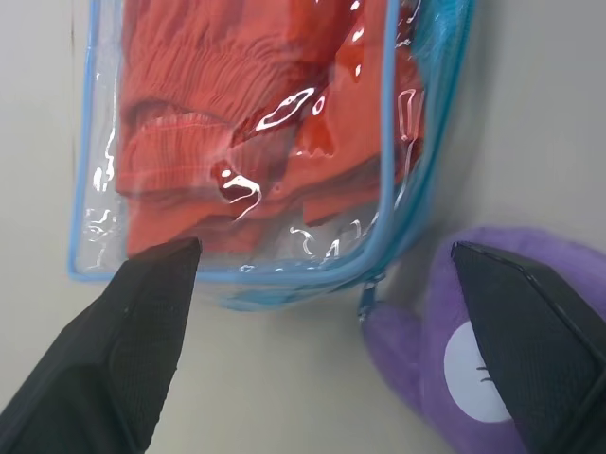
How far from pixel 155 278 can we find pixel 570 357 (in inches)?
2.95

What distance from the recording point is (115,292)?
6.7 centimetres

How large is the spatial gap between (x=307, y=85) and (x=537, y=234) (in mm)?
97

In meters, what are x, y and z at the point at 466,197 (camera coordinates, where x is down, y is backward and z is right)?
(-0.011, -0.129, 0.057)

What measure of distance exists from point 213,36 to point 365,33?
0.081 meters

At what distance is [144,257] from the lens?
3.07 inches

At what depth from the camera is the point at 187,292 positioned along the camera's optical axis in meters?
0.089

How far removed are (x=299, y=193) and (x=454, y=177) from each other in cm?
5.8

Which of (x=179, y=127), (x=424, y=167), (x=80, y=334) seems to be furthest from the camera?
(x=179, y=127)

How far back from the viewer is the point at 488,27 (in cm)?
13.1

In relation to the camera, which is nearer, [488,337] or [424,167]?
[488,337]

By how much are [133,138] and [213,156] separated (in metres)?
0.048

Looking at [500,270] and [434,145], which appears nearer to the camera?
[500,270]

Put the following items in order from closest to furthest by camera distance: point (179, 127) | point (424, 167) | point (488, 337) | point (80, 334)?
point (80, 334) → point (488, 337) → point (424, 167) → point (179, 127)

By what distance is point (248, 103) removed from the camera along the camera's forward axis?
6.22 inches

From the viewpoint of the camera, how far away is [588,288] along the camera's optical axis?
3.69 inches

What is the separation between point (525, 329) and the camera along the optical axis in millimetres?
71

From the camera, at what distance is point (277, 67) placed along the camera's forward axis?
0.149 metres

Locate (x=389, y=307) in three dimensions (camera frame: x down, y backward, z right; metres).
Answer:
(0.028, -0.132, 0.031)

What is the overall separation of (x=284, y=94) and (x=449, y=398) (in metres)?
0.123

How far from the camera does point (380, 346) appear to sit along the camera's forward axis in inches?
5.02

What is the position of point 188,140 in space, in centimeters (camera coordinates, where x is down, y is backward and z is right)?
(-4.0, -16.8, -5.2)

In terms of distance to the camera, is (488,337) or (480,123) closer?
(488,337)
